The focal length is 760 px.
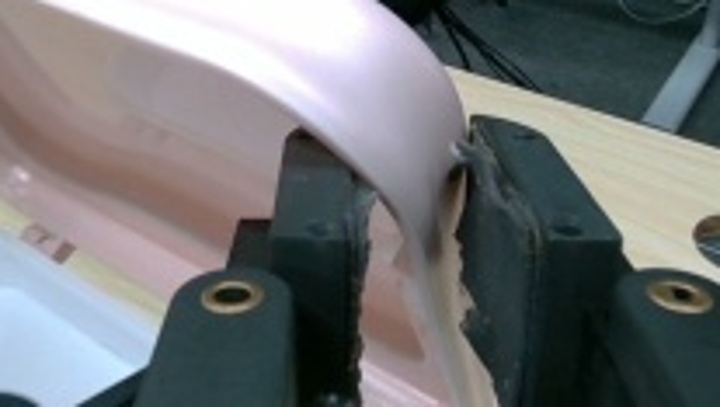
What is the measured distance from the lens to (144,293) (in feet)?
1.411

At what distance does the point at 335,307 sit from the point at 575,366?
0.025 metres

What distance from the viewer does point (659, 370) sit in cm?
6.3

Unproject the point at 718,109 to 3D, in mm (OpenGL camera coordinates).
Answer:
(743, 197, -1571)

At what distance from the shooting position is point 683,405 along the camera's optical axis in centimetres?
5.8

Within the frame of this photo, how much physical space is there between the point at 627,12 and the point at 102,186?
1849 mm

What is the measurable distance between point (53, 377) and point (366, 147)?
8.91 inches

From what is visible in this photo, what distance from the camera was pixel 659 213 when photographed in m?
0.466

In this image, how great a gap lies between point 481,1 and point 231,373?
1967 mm

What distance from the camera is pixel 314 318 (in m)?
0.079

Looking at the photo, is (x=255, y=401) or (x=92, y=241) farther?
(x=92, y=241)

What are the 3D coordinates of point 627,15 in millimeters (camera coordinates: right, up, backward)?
(661, 466, -1846)

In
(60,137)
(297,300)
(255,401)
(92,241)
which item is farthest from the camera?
(92,241)

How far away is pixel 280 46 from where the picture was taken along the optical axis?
84 mm

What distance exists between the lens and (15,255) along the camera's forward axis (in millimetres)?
282

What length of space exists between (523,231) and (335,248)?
20 millimetres

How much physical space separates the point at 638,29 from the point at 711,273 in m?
1.518

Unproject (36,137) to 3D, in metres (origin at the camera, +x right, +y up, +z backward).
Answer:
(-0.104, 0.021, -0.239)

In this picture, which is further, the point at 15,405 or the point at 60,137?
the point at 60,137

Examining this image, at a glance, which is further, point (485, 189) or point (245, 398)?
point (485, 189)

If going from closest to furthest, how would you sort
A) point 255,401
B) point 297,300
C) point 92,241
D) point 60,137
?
point 255,401 < point 297,300 < point 60,137 < point 92,241

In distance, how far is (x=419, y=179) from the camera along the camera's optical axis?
9.6 centimetres

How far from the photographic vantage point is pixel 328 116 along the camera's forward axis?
0.281 ft
